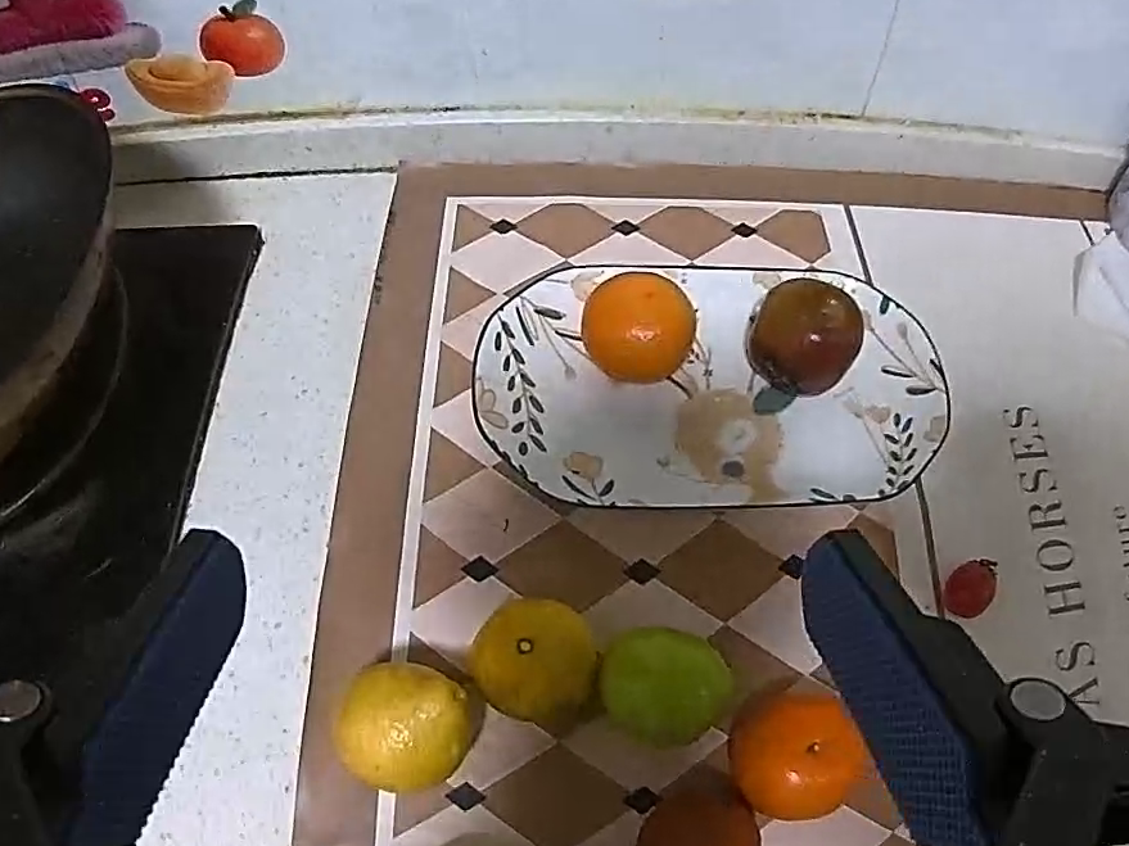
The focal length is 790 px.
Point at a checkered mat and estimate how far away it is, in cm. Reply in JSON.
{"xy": [785, 230], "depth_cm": 53.3}
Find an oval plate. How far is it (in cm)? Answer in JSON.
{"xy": [901, 461], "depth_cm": 40.2}
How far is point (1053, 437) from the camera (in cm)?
42.2
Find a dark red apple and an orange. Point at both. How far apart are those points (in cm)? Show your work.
Dark red apple: pixel (807, 335), depth ≈ 41.0 cm
Orange: pixel (640, 326), depth ≈ 42.1 cm
Difference across the image ≈ 9.2 cm
Depth difference = 42.1 - 41.0 = 1.1 cm
Total distance = sqrt(difference across the image^2 + depth difference^2) = sqrt(9.2^2 + 1.1^2) = 9.3 cm
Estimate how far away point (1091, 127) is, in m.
0.518
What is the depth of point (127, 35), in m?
0.490
